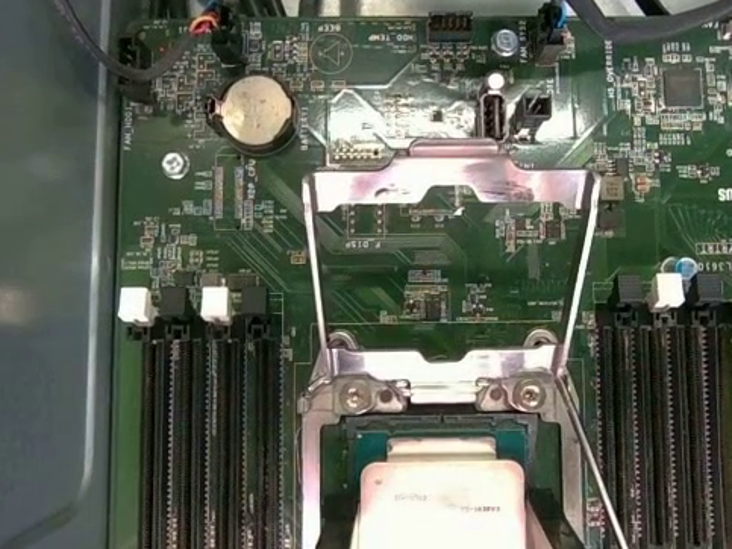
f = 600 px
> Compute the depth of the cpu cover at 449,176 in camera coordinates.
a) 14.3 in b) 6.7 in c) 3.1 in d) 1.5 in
b) 6.7 in
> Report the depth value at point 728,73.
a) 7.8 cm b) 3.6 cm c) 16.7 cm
c) 16.7 cm
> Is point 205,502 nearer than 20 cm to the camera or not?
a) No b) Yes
b) Yes
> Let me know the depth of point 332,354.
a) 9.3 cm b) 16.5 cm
b) 16.5 cm
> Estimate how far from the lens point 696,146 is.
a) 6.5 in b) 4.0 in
a) 6.5 in
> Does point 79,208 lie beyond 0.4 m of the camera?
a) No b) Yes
a) No
